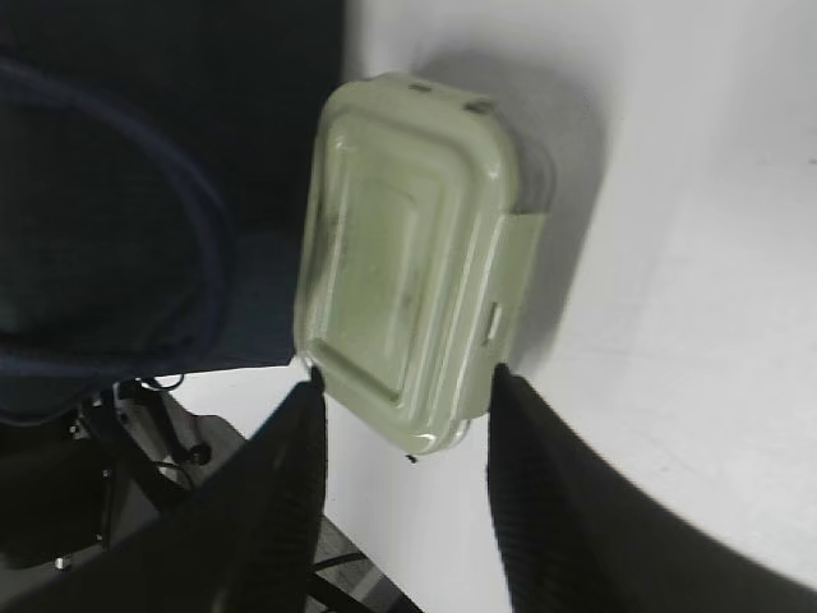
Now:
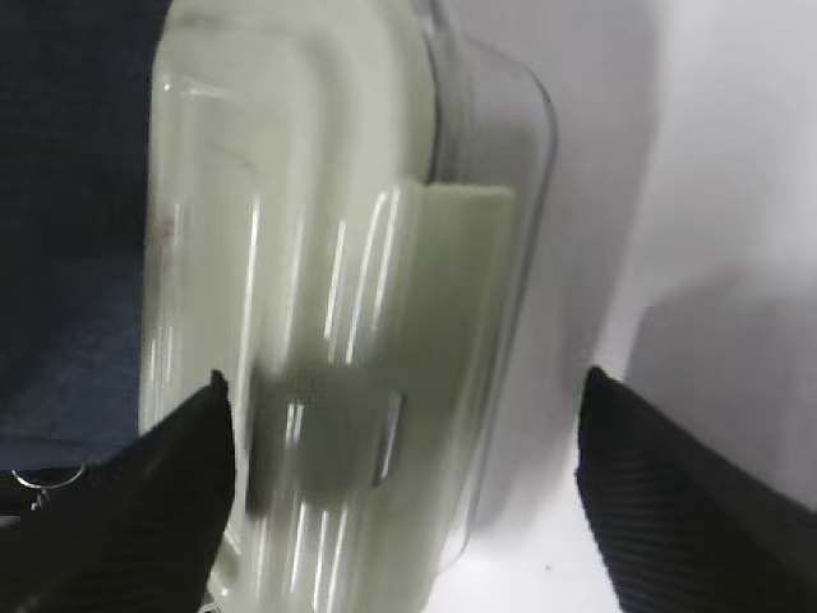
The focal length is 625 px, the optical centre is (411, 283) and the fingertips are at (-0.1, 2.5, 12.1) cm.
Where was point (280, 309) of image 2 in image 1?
[434, 269]
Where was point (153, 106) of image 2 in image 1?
[326, 152]
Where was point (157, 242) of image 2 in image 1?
[325, 226]
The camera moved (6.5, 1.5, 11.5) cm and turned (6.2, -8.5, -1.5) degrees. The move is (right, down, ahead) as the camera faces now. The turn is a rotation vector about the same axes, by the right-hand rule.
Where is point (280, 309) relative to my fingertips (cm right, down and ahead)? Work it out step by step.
In image 1: (434, 269)
Lens distortion: small
Without the rotation = (434, 269) rotated by (-6.2, 8.5, 1.5) degrees = (528, 339)
Parallax in x = 528 − 280 = 248 px
Pixels from centre = 528 − 411 = 117 px
Depth = (focal length × move right − pixels from centre × move ahead) ÷ parallax = (625 × 6.5 − 117 × 11.5) ÷ 248 = (4062.5 − 1345.5) ÷ 248 = 2717 ÷ 248 = 11.0 cm
Right of the camera = (x − centre x) × depth ÷ focal length = (280 − 411) × 11.0 ÷ 625 = -2.3 cm
Down from the camera = (y − centre y) × depth ÷ focal length = (309 − 283) × 11.0 ÷ 625 = 0.5 cm
From the fingertips = (right, down, depth) − fingertips = (-2.3, 0.5, 11.0) − (-0.1, 2.5, 12.1) = (-2.2, -2.0, -1.1) cm
Would the fingertips close on that exact spot? no
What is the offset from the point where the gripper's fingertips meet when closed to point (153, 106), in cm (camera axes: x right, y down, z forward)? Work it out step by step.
In image 1: (326, 152)
Lens distortion: small
Without the rotation = (326, 152) rotated by (-6.2, 8.5, 1.5) degrees = (422, 221)
Parallax in x = 422 − 153 = 269 px
Pixels from centre = 422 − 411 = 11 px
Depth = (focal length × move right − pixels from centre × move ahead) ÷ parallax = (625 × 6.5 − 11 × 11.5) ÷ 269 = (4062.5 − 126.5) ÷ 269 = 3936 ÷ 269 = 14.6 cm
Right of the camera = (x − centre x) × depth ÷ focal length = (153 − 411) × 14.6 ÷ 625 = -6.0 cm
Down from the camera = (y − centre y) × depth ÷ focal length = (106 − 283) × 14.6 ÷ 625 = -4.1 cm
From the fingertips = (right, down, depth) − fingertips = (-6.0, -4.1, 14.6) − (-0.1, 2.5, 12.1) = (-5.9, -6.6, 2.5) cm
Would the fingertips close on that exact spot? no
